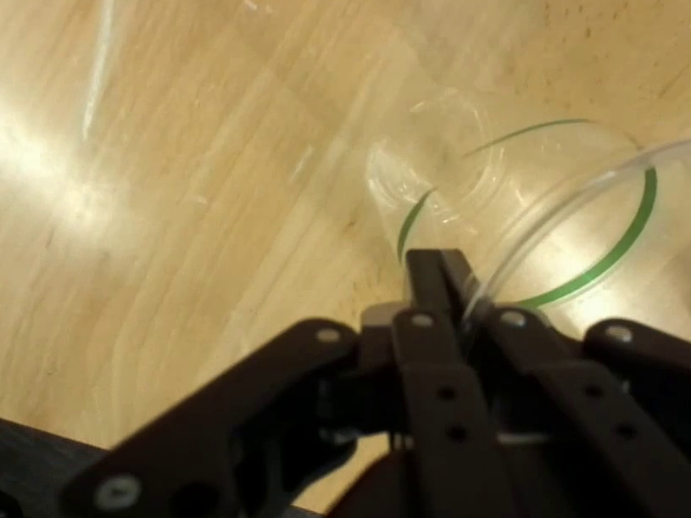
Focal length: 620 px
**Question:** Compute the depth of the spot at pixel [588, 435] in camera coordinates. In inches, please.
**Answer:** 3.3 in.

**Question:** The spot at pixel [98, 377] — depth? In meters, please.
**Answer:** 0.305 m.

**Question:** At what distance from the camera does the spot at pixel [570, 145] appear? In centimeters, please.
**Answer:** 25.6 cm.

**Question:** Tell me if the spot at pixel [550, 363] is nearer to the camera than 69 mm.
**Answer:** No.

